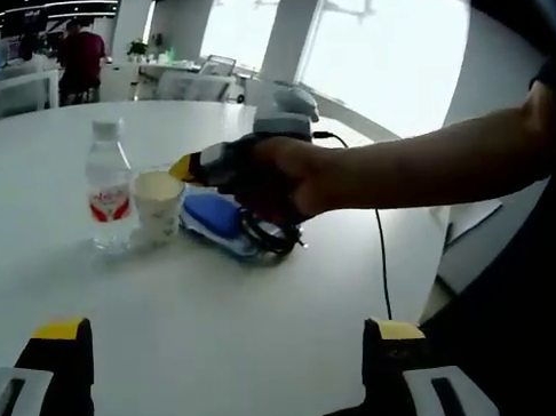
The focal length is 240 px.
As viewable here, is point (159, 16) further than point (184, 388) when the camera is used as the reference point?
Yes

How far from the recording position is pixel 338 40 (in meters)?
2.154

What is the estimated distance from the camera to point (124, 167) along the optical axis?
8.60 inches

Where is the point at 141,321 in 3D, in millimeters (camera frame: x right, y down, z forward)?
(-155, 136, 229)

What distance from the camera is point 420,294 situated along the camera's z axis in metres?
0.412

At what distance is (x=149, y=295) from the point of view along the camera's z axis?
0.260 m

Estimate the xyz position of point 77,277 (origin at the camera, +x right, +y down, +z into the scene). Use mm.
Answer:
(-263, 95, 232)

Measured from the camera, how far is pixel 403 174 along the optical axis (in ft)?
0.637

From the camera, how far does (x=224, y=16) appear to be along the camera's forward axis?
10.102ft

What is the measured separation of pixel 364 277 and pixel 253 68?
11.270ft

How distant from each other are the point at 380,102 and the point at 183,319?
243.7 cm

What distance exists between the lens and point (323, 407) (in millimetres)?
210

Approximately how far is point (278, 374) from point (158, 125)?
74.3 centimetres

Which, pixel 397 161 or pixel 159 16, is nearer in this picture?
pixel 397 161

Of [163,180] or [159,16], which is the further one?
[159,16]

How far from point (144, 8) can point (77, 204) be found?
17.828 ft

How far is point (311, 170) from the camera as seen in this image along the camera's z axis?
0.727 feet
